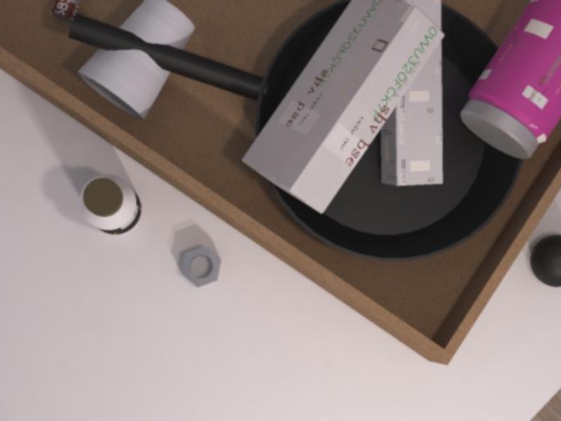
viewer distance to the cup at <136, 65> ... 81.8cm
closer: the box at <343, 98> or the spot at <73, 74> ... the box at <343, 98>
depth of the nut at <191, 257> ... 85.3cm
